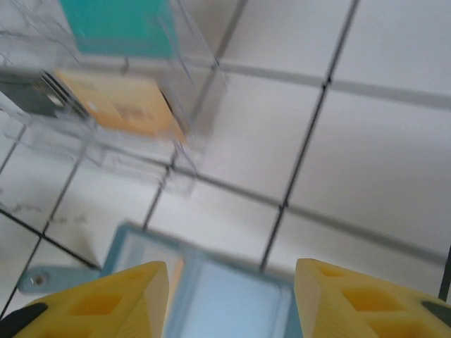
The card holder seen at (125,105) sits 0.146 m from the gripper's fingertips.
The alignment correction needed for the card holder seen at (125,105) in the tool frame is 0.072 m to the left and 0.027 m up.
